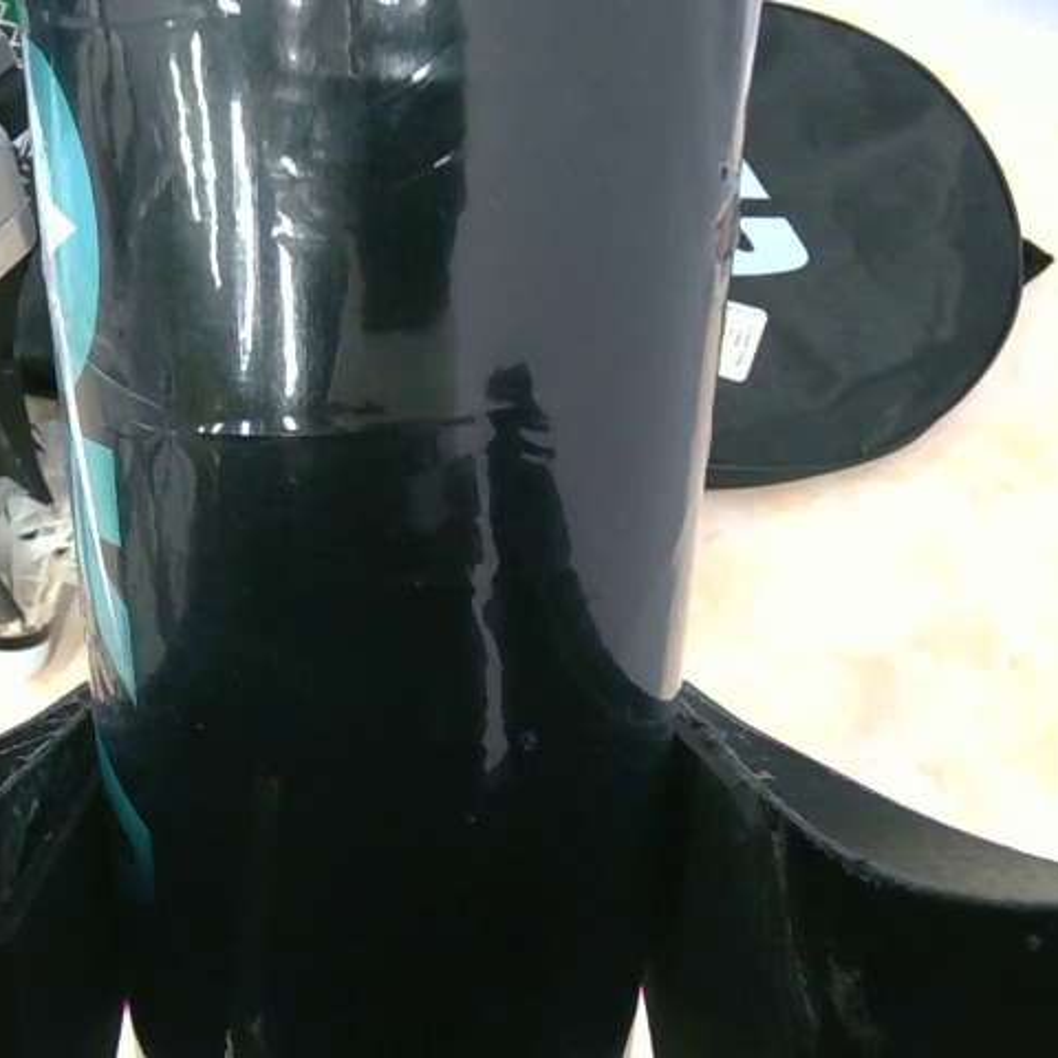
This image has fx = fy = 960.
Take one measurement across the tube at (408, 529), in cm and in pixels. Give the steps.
Physical size ≈ 5.5 cm
Endpoints: (78, 529), (693, 529)
Size in pixels = 693 − 78 = 615 px
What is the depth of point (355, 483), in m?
0.07
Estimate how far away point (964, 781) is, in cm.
32.2
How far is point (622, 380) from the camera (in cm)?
7.6
